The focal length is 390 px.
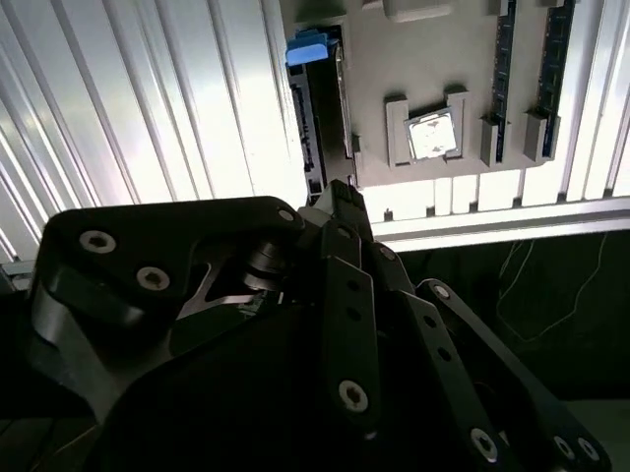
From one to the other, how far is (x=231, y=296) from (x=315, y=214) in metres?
0.046

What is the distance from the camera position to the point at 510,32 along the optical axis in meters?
0.266

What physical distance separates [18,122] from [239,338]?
1.252 ft

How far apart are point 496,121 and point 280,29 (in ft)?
0.601

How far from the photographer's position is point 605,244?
4.315 feet

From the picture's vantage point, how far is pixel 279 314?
0.285ft

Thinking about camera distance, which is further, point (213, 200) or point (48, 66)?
point (48, 66)

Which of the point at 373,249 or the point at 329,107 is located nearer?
the point at 373,249

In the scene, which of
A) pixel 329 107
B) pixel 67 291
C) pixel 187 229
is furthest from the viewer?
pixel 329 107

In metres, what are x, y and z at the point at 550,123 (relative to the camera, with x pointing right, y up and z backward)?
(0.180, 0.084, -0.294)

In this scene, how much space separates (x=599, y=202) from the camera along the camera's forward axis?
1.165 ft

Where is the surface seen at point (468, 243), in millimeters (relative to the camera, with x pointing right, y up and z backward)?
(151, -9, -380)

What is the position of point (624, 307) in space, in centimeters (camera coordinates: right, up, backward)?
(116.7, -27.5, -144.6)

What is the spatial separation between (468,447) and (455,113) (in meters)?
0.289

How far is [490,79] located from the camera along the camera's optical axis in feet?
0.987

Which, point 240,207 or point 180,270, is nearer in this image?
point 180,270

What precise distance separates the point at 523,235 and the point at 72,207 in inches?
17.43

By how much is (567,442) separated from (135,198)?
0.378 m

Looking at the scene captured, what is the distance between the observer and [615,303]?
1.432 m

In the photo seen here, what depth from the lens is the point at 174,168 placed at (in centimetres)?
35.8

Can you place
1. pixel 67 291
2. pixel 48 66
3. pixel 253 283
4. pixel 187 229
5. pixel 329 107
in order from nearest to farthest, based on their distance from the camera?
1. pixel 67 291
2. pixel 187 229
3. pixel 253 283
4. pixel 329 107
5. pixel 48 66

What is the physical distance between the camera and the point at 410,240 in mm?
385

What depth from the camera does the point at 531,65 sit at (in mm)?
295
